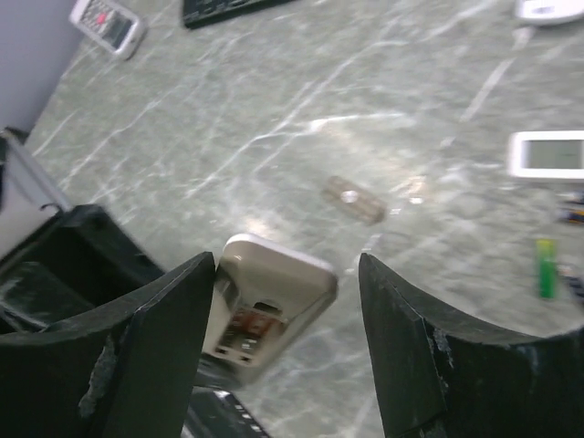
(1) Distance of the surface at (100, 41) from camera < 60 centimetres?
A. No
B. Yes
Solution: B.
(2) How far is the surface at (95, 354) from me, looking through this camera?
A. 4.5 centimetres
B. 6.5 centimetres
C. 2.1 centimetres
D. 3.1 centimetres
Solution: B.
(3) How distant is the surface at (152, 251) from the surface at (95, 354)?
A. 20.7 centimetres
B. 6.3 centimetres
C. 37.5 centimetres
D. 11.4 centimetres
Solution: C.
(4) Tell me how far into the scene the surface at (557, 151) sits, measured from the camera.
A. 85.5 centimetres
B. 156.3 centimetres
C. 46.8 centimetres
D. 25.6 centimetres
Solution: D.
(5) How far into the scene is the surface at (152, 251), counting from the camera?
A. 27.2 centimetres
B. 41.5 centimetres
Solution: B.
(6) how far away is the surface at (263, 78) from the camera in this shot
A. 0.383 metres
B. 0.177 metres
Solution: A.
